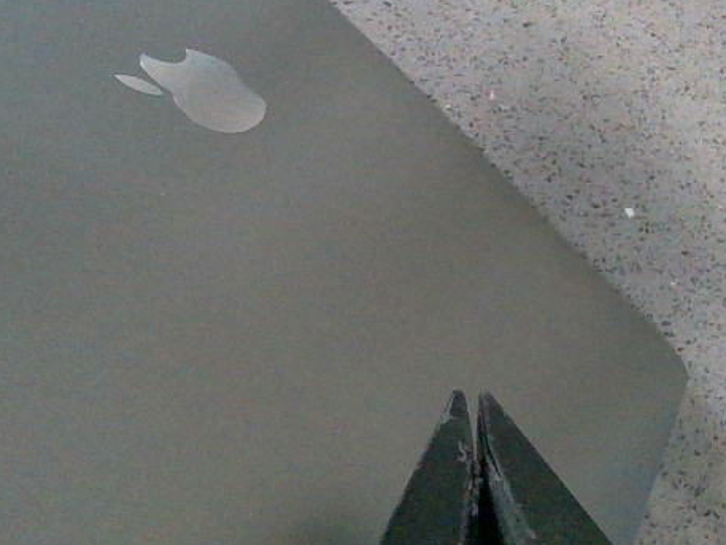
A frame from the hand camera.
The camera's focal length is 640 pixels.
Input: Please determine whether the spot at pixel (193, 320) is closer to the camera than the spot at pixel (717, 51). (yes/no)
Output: Yes
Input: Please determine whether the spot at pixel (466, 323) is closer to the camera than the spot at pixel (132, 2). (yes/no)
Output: Yes
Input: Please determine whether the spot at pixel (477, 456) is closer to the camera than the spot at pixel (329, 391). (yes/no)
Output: Yes
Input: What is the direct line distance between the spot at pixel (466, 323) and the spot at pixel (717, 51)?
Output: 18.6 cm
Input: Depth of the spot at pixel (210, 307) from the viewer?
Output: 21.2 cm
